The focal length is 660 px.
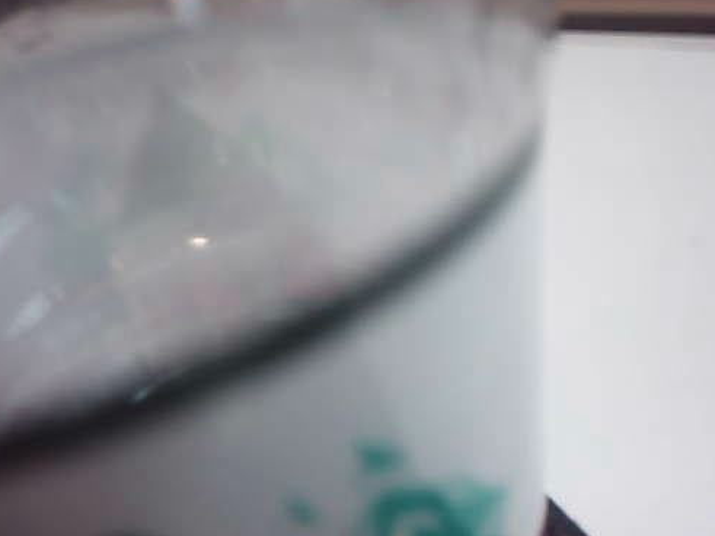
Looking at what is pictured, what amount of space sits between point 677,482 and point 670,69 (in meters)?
0.274

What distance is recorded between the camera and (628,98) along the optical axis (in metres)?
0.338

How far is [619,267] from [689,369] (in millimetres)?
51

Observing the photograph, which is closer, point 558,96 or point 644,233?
point 644,233

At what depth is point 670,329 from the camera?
0.199 meters

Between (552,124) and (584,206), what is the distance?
0.265 ft

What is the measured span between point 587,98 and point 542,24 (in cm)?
13.8

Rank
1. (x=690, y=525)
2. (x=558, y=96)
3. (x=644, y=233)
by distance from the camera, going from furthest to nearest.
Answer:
1. (x=558, y=96)
2. (x=644, y=233)
3. (x=690, y=525)

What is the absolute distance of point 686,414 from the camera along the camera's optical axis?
17.3 cm

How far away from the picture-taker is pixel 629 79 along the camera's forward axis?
35.8 centimetres

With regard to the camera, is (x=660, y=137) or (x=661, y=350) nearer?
(x=661, y=350)

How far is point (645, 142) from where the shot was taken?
0.974ft

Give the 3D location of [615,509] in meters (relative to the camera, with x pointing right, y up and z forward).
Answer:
(0.059, -0.055, 0.154)

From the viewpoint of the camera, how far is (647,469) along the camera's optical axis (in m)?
0.161

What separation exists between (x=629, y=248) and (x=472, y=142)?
120 millimetres

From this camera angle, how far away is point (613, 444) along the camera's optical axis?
0.552ft

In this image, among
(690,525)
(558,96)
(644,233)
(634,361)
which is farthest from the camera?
(558,96)

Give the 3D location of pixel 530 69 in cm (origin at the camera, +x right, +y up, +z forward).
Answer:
(10.4, 12.0, 40.0)

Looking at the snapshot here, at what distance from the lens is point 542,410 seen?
181 millimetres

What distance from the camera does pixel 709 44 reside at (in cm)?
37.8

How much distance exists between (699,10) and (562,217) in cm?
27.1

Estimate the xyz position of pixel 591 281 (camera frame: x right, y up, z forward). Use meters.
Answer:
(0.078, -0.005, 0.223)
